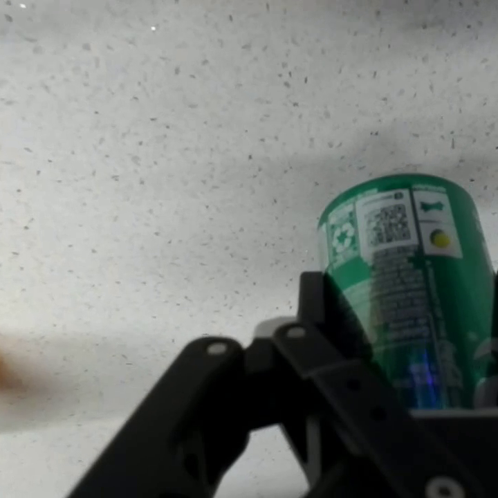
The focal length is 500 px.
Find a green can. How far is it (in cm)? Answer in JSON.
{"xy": [411, 270], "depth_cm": 14.3}
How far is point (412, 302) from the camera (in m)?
0.138
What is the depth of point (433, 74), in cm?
22.3
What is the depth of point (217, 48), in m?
0.205
